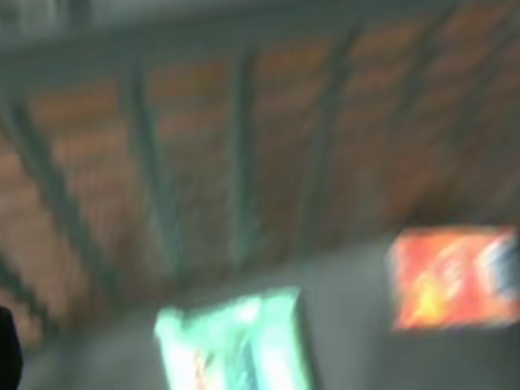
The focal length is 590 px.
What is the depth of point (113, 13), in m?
0.153
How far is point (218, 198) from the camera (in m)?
0.261
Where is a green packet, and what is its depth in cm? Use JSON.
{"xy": [231, 343], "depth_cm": 33.1}
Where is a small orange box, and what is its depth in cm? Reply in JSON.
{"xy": [457, 269], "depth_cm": 36.7}
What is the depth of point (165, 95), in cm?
18.8
